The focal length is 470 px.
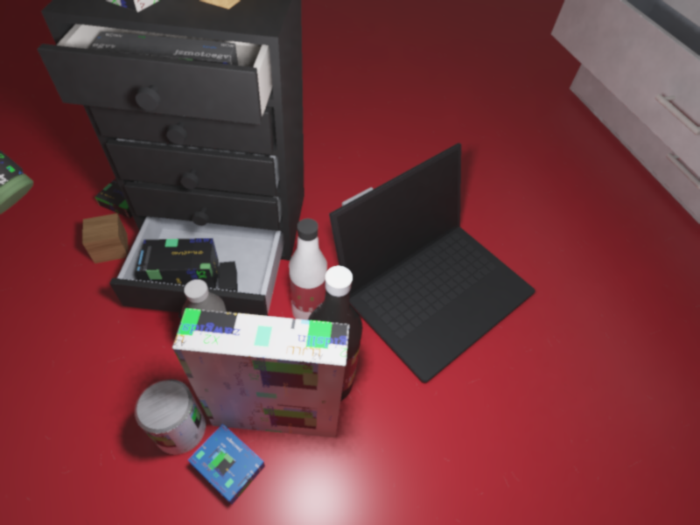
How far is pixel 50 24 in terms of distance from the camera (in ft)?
1.897

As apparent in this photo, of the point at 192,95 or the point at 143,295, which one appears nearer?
the point at 192,95

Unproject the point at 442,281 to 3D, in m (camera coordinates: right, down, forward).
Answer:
(0.178, 0.036, 0.902)

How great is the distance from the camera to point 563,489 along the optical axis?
2.297 feet

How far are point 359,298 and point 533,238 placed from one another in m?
0.416

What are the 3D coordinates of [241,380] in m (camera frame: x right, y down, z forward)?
(-0.132, 0.143, 0.568)

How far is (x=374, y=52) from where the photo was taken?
1.410 metres

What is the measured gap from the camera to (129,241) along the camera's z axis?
924 mm

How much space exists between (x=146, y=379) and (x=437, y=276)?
1.790 feet

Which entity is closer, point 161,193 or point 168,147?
point 168,147

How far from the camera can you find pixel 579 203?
1.075 meters

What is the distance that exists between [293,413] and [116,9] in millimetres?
568

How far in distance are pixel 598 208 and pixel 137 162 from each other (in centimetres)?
96.1

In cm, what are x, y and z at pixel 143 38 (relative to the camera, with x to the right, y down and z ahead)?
(-27.9, -30.2, 63.2)

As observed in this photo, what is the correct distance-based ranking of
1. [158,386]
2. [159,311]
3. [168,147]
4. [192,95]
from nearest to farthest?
[192,95] → [158,386] → [168,147] → [159,311]

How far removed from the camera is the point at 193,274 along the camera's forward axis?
0.805 meters

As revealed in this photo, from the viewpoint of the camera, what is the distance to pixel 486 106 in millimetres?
1282

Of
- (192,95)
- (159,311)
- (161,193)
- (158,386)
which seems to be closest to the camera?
(192,95)

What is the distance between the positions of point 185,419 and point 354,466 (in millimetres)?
257

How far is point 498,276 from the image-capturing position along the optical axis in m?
0.917

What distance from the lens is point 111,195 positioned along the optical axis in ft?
3.136

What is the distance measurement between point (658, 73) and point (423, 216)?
0.538 m
